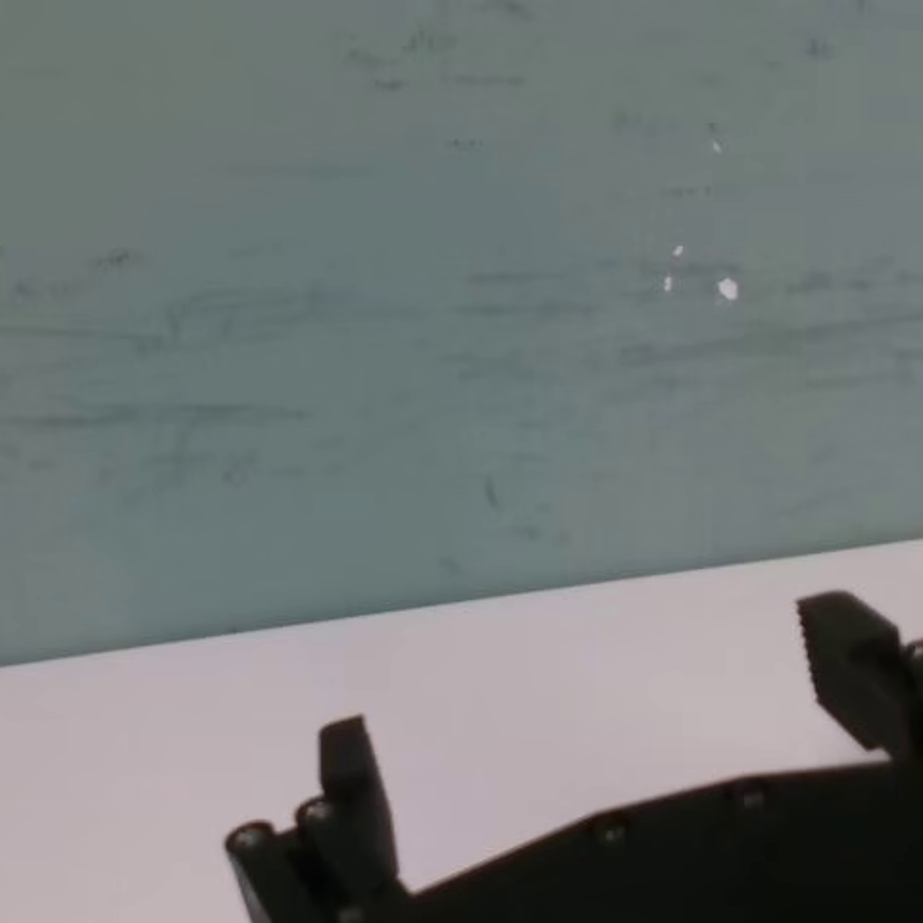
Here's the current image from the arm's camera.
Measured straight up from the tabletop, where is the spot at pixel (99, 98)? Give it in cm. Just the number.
22.1
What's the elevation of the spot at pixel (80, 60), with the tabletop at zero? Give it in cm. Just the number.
23.5
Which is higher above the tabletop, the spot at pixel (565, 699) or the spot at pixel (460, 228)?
spot at pixel (460, 228)
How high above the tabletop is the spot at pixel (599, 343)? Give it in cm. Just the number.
10.6
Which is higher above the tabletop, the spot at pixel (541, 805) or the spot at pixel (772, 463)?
spot at pixel (772, 463)
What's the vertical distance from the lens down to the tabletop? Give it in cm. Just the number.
20.4
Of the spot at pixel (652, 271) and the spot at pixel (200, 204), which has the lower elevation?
spot at pixel (652, 271)
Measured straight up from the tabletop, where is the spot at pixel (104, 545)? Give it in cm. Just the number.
4.5
